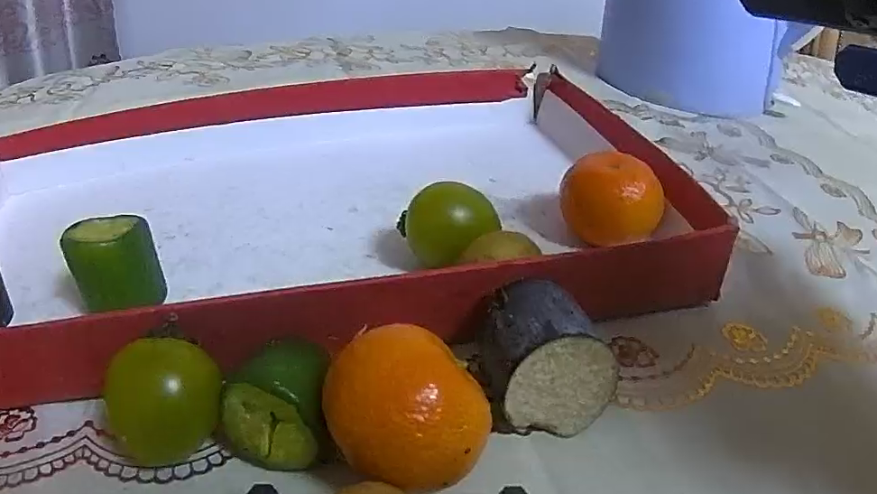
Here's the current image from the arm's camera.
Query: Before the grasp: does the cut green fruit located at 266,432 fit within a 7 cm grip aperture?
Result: yes
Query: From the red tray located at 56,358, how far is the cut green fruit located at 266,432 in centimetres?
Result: 7.1 cm
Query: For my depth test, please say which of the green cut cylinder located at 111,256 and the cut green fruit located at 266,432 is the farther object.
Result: the green cut cylinder
